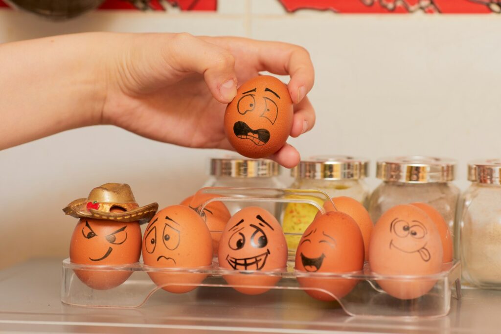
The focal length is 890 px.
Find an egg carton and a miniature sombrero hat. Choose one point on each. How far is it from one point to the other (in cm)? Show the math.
Egg carton: pixel (262, 280), depth ≈ 52.7 cm
Miniature sombrero hat: pixel (110, 202), depth ≈ 55.2 cm
Difference across the image ≈ 10.5 cm
Depth difference = 55.2 - 52.7 = 2.5 cm
Total distance = √(difference across the image² + depth difference²) = √(10.5² + 2.5²) = 10.8 cm
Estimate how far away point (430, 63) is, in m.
0.777
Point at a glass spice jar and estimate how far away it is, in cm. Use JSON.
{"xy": [325, 181], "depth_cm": 67.2}
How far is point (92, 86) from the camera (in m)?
0.667
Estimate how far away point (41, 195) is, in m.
0.831
